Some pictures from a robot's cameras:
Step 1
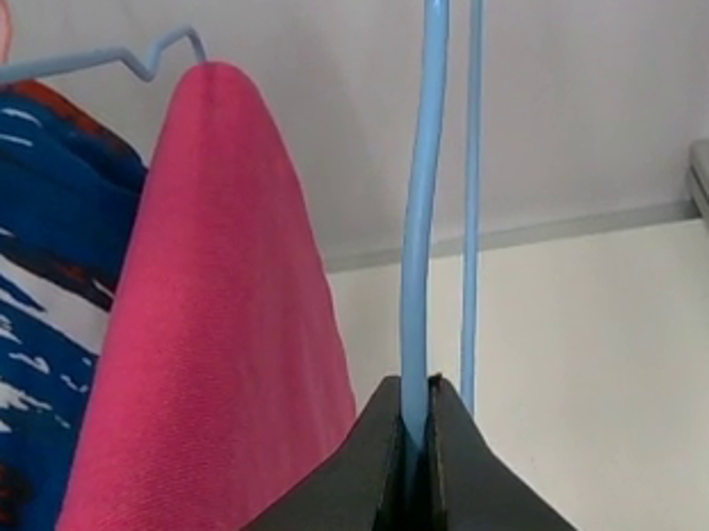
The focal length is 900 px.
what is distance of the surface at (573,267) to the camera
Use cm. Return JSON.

{"answer_cm": 61.2}

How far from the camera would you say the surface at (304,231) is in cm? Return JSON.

{"answer_cm": 40.4}

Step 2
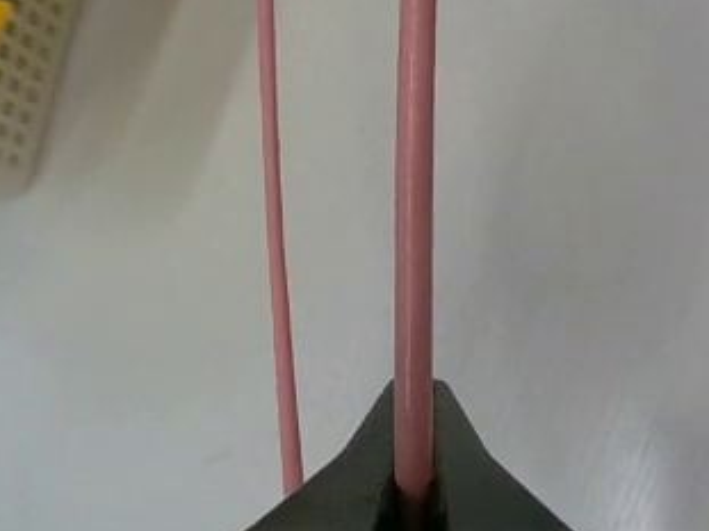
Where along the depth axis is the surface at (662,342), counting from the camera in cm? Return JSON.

{"answer_cm": 29.6}

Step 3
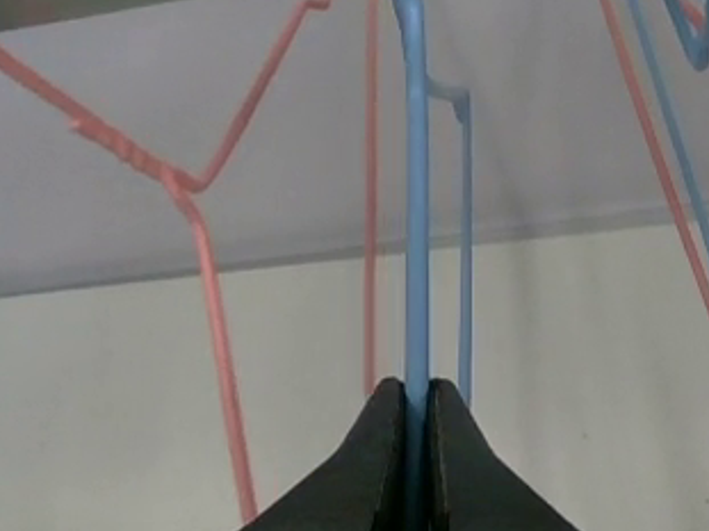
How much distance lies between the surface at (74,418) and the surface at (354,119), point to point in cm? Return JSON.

{"answer_cm": 32.7}

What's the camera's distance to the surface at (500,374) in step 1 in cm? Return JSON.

{"answer_cm": 56.7}

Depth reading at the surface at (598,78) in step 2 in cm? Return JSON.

{"answer_cm": 32.5}

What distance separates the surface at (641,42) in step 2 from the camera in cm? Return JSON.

{"answer_cm": 32.1}

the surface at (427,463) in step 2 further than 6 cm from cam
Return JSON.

{"answer": true}

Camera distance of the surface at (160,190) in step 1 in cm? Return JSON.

{"answer_cm": 30.7}

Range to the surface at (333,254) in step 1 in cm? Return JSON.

{"answer_cm": 65.7}

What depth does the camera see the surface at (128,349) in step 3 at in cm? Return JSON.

{"answer_cm": 74.6}

